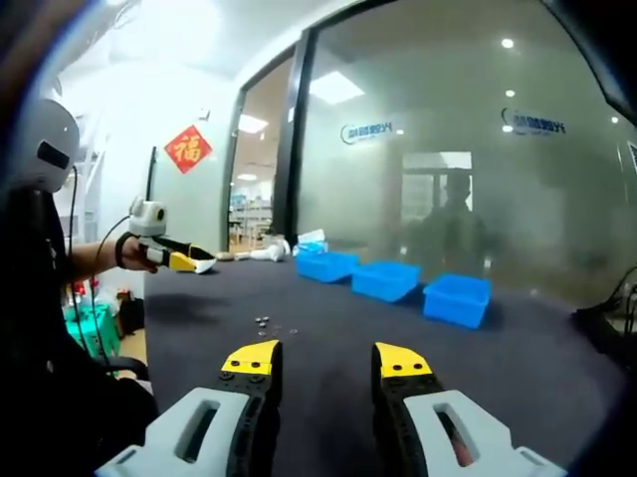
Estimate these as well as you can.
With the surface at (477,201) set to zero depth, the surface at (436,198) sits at 91mm.
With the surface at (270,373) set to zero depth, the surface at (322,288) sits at 416mm.
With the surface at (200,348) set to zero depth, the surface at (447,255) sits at 375mm.
